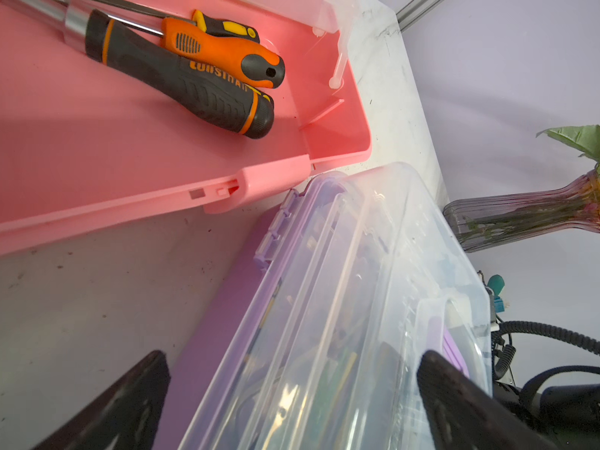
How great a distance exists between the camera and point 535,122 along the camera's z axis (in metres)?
0.509

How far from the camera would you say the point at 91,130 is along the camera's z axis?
0.143m

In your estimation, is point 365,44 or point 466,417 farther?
point 365,44

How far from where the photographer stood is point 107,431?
66mm

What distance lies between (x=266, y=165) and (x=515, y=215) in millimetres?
514

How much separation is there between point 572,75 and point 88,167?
0.732 metres

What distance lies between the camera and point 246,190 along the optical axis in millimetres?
118

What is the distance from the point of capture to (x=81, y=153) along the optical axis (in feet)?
0.453

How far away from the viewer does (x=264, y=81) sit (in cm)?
21.2

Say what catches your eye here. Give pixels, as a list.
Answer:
- lid [332,291]

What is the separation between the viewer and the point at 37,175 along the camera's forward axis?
12.5 cm

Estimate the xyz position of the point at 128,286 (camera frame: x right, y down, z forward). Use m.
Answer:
(-0.099, 0.033, 0.145)

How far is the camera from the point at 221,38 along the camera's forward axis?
189mm

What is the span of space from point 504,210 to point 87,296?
0.590 metres

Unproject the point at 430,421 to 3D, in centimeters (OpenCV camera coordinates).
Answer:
(4.6, 6.5, 8.9)

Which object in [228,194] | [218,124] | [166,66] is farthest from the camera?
[218,124]

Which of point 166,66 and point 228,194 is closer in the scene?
point 228,194

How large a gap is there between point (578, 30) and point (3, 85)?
0.758 metres
